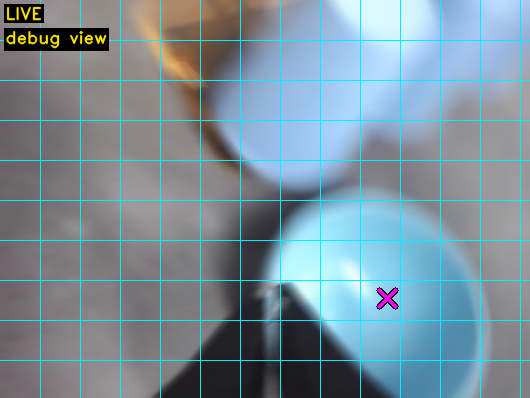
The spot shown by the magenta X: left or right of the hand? Right
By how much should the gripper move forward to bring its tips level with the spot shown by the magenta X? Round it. 18 cm
